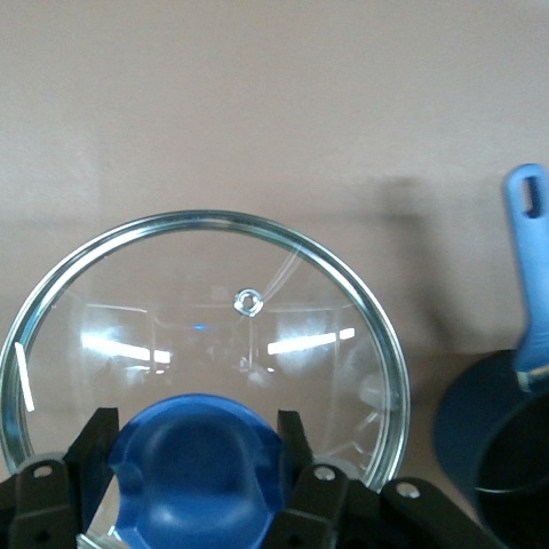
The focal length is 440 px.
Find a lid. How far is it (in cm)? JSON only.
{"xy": [222, 303], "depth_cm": 35.2}
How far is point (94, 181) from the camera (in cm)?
38.4
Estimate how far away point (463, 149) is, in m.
0.386
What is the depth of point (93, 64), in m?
0.367
